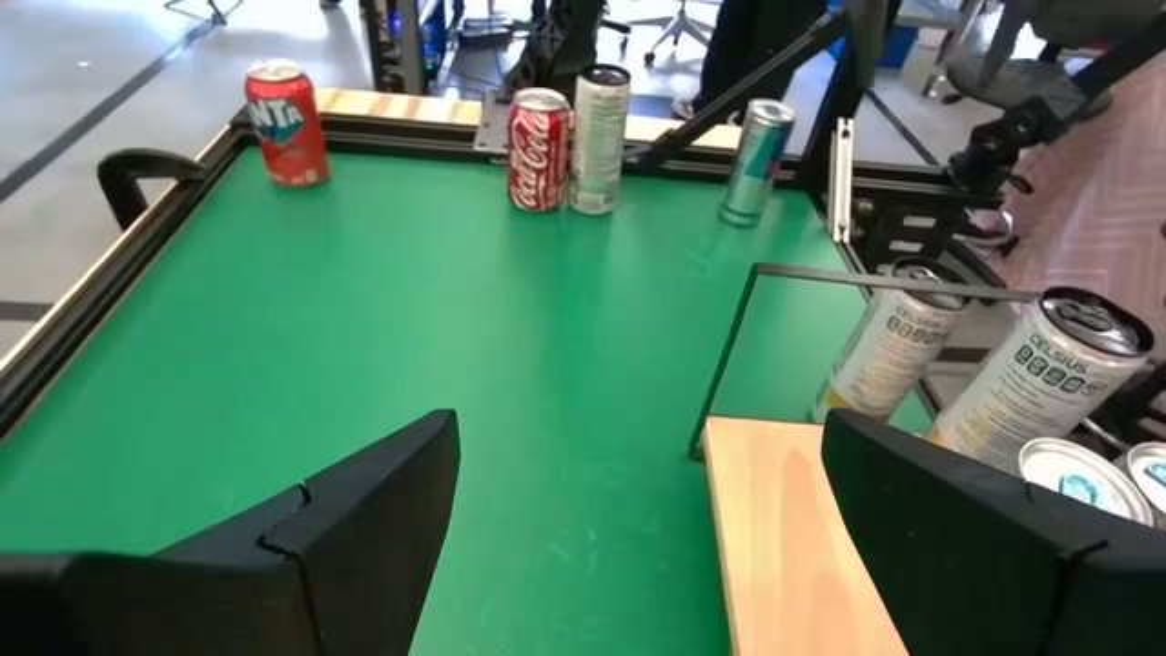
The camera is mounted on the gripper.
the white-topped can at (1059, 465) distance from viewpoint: 25.3 centimeters.
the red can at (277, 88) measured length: 12.9 centimeters.
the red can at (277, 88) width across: 6.3 centimeters.
